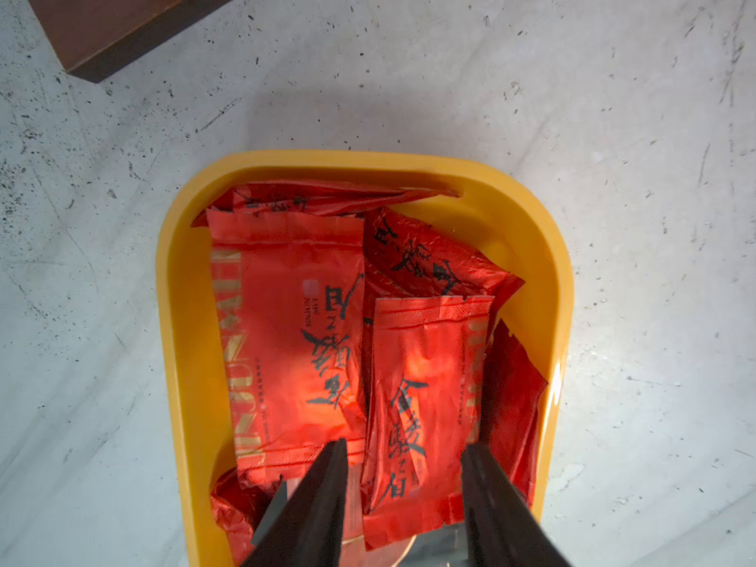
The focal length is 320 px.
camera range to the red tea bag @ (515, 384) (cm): 13.8
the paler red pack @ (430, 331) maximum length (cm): 10.2
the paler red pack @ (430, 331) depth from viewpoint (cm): 13.0
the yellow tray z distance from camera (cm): 12.5
